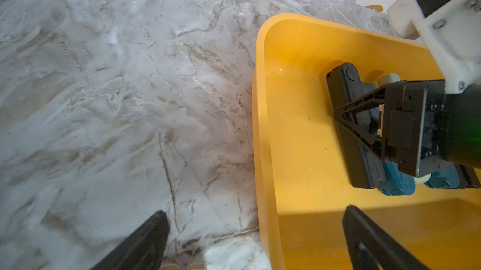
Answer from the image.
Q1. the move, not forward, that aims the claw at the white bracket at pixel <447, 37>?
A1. 13.5 cm to the right; 7.9 cm up

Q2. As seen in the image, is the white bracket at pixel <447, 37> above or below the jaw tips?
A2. above

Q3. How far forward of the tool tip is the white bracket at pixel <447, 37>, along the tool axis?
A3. around 7.1 cm

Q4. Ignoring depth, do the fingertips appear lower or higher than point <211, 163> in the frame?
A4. lower

